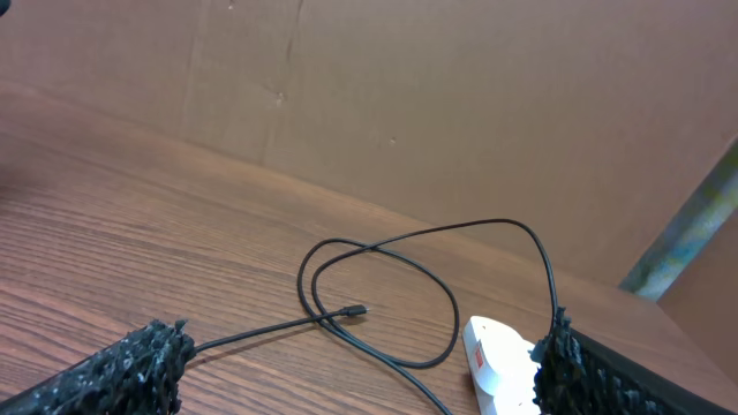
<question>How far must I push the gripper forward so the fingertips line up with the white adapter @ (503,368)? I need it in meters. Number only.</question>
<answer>0.154</answer>
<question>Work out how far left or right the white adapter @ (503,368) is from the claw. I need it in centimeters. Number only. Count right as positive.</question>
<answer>11.3</answer>
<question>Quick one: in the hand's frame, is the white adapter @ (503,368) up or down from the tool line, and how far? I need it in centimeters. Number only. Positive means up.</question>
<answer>-17.9</answer>
